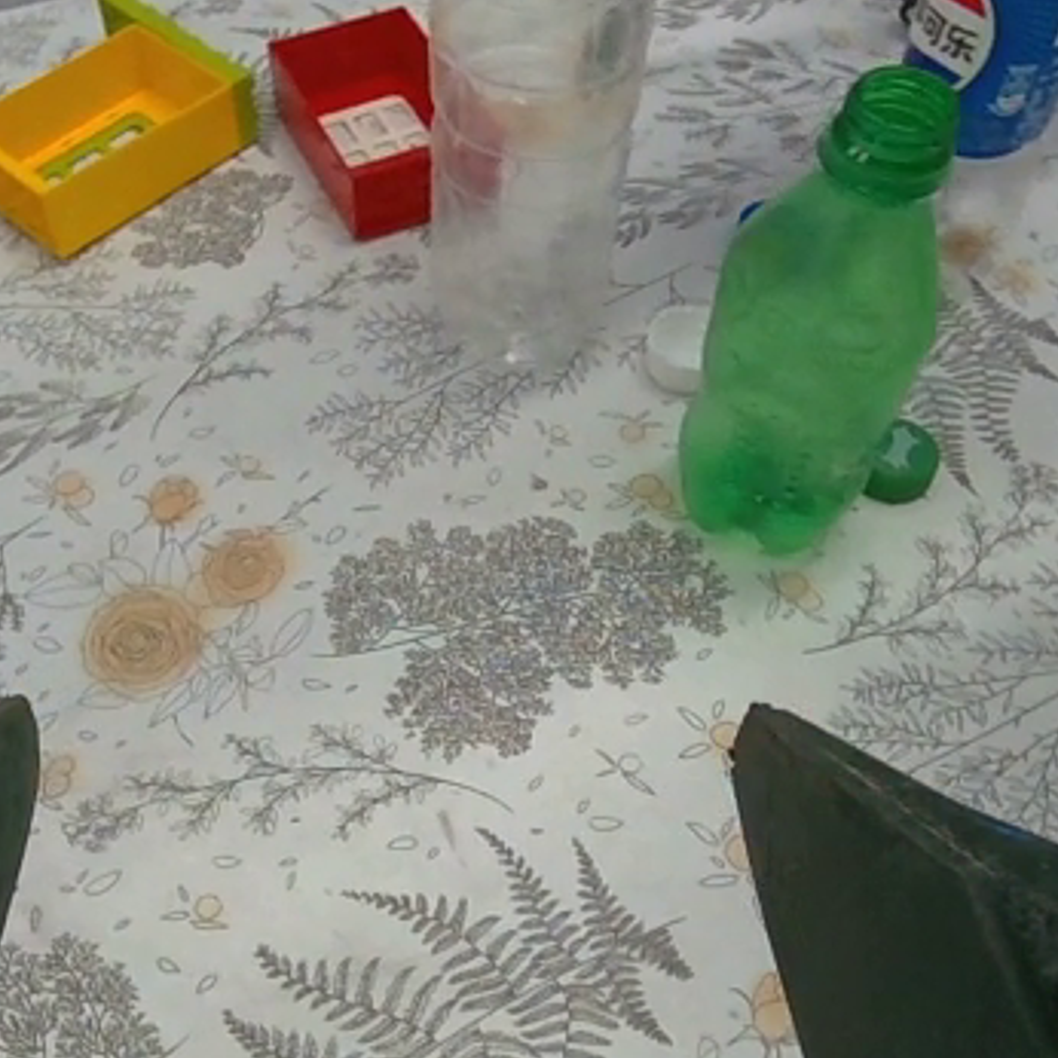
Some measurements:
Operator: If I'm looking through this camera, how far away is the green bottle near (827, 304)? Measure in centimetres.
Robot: 30.7
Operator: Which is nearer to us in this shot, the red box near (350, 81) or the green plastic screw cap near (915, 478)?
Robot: green plastic screw cap
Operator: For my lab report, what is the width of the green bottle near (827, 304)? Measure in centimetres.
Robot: 5.7
